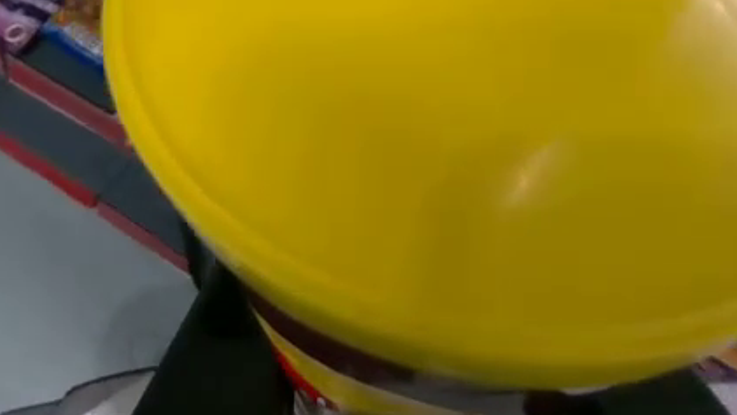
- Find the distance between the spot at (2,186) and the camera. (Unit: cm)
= 127.4
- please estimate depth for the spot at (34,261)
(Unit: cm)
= 121.0
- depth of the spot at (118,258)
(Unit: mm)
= 1194
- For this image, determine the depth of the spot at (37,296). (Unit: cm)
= 118.5
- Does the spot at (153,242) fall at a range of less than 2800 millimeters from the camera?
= Yep.
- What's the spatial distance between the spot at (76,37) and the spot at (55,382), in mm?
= 695
